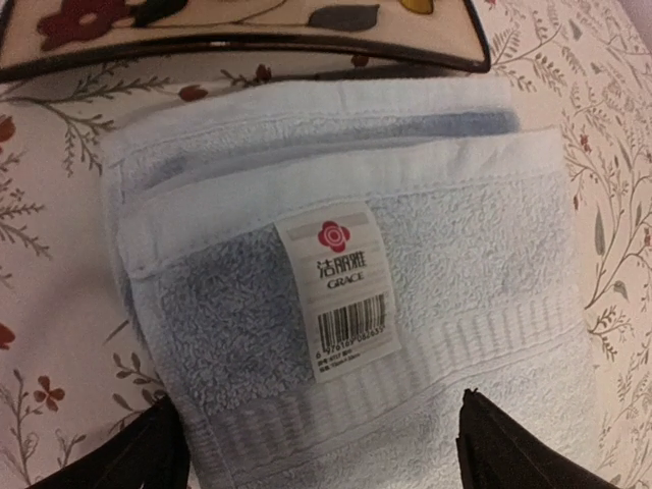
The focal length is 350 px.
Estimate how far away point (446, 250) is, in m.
0.111
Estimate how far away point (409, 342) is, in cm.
10.6
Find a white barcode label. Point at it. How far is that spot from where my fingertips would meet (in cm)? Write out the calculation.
Where the fingertips would meet: pixel (324, 414), depth ~ 9.4 cm
White barcode label: pixel (333, 241), depth ~ 9.8 cm
Ahead = object depth - fingertip depth = 9.8 - 9.4 = 0.4 cm
Right of the fingertips ~ 0.3 cm
Down from the fingertips ~ -5.1 cm
Distance = sqrt(ahead**2 + right**2 + down**2) = sqrt(0.4**2 + 0.3**2 + (-5.1)**2) = 5.1 cm
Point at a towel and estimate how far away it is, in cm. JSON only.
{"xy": [465, 194], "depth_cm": 11.3}
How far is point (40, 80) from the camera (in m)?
0.094
